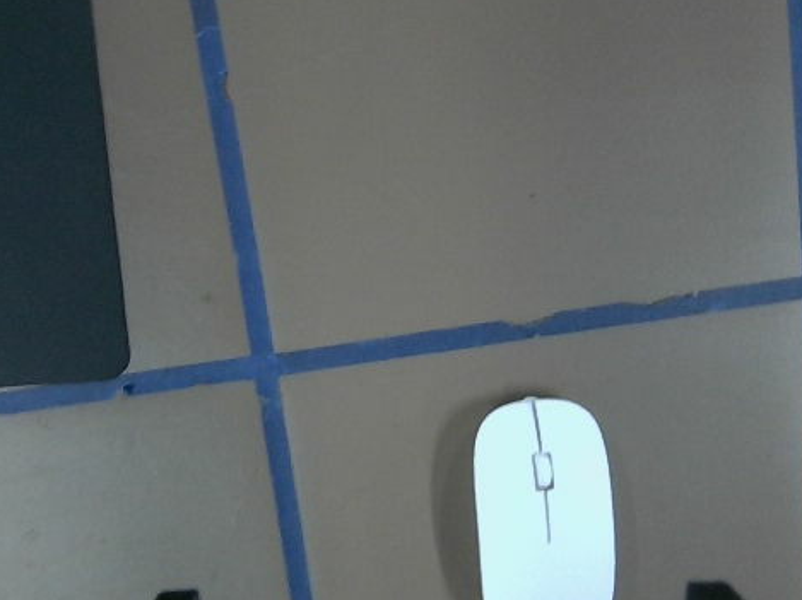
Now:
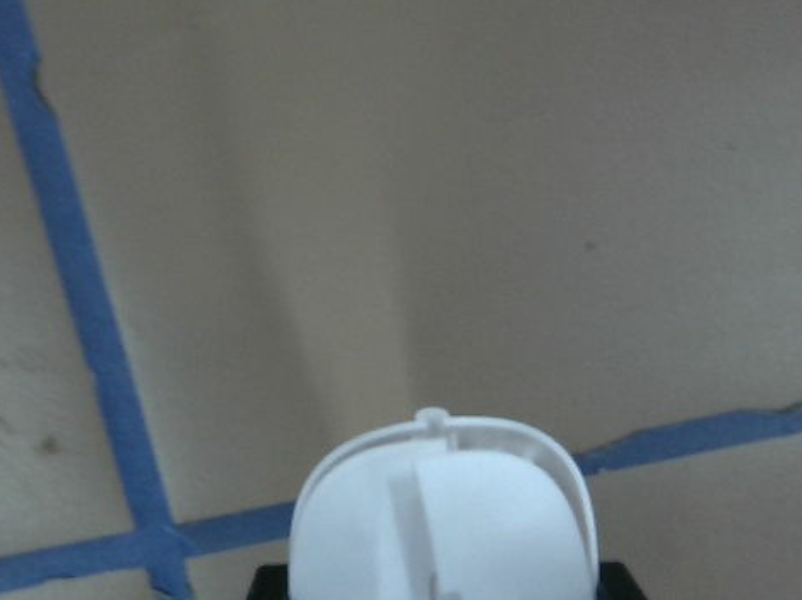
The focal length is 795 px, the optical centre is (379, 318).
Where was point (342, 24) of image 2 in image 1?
[393, 60]
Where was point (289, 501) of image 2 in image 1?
[346, 343]
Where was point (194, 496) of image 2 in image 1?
[287, 336]
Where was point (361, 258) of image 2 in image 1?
[396, 195]
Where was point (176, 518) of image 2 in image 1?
[276, 349]
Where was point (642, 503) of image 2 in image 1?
[561, 359]
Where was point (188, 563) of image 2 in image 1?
[281, 378]
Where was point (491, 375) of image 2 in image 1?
[470, 271]
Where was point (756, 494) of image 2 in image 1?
[634, 358]
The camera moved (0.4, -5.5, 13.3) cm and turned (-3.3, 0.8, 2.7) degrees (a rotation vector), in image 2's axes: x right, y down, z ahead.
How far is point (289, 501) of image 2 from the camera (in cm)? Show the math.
Same point in image 1: (346, 343)
Lens distortion: small
With the camera's turn undone = (346, 343) rotated by (3.3, -0.8, -2.7) degrees = (335, 299)
Disparity in y = 299 − 501 = -202 px
Pixels from centre = 299 − 318 = -19 px
Depth = (focal length × move down − pixels from centre × move ahead) ÷ disparity = (795 × (-5.5) − (-19) × 13.3) ÷ (-202) = (-4372.5 − (-252.7)) ÷ (-202) = -4119.8 ÷ (-202) = 20.4 cm
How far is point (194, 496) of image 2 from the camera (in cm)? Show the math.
Same point in image 1: (287, 336)
Lens distortion: small
With the camera's turn undone = (287, 336) rotated by (3.3, -0.8, -2.7) degrees = (276, 295)
Disparity in y = 295 − 496 = -201 px
Pixels from centre = 295 − 318 = -23 px
Depth = (focal length × move down − pixels from centre × move ahead) ÷ disparity = (795 × (-5.5) − (-23) × 13.3) ÷ (-201) = (-4372.5 − (-305.9)) ÷ (-201) = -4066.6 ÷ (-201) = 20.2 cm
